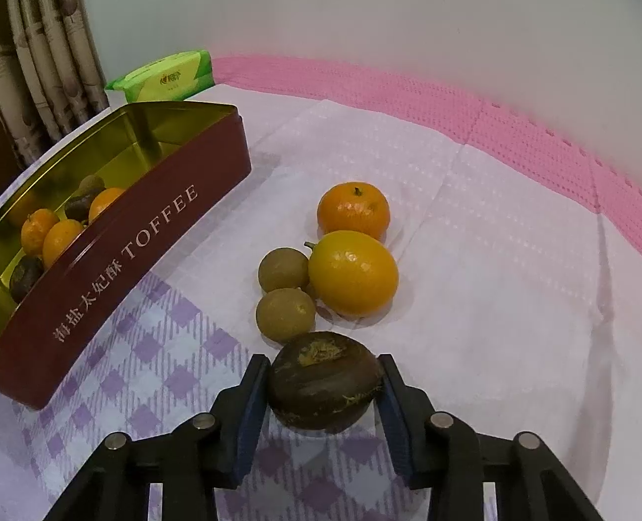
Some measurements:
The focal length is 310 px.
- How long would a straight line from the gold-lined red toffee tin at pixel 125,265 to the green tissue pack at pixel 169,77 be?
- 30.1 cm.
- Okay, how far behind the dark brown fruit at pixel 323,385 does the gold-lined red toffee tin at pixel 125,265 sit?
- 5.5 cm.
- For the spot at 306,331 and the green tissue pack at pixel 169,77, whose distance to the camera is larger?
- The green tissue pack at pixel 169,77.
- distance from the yellow-orange fruit at pixel 354,273 to the spot at 67,377?
- 16.5 cm.
- Judging from the image, how far is the dark brown fruit at pixel 323,385 from the spot at 376,294?
- 4.6 cm.
